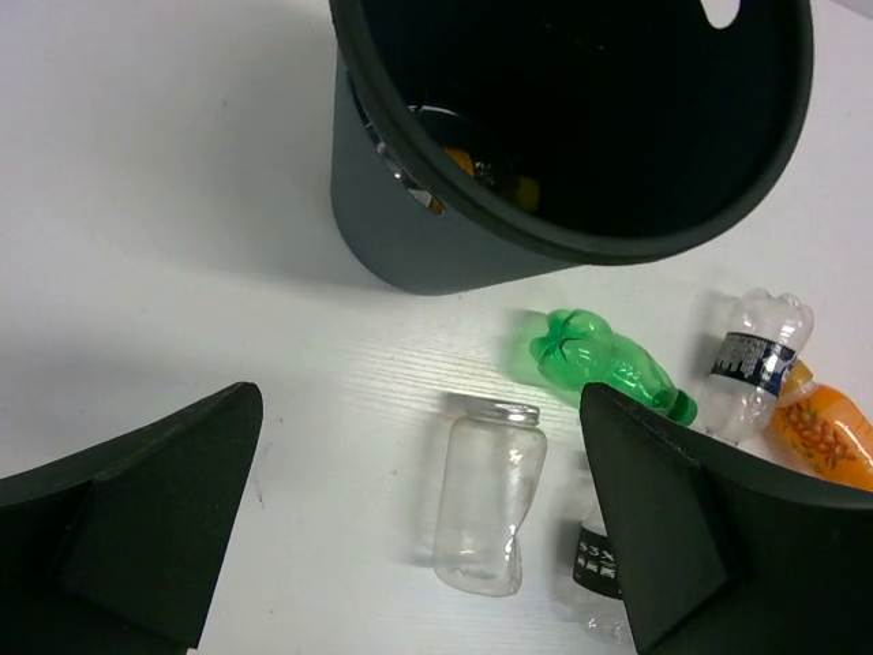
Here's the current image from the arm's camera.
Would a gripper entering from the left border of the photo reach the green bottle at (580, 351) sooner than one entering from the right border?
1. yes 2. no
2

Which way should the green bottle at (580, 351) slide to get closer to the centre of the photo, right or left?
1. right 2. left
2

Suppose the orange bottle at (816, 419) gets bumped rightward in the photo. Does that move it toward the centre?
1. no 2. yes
1

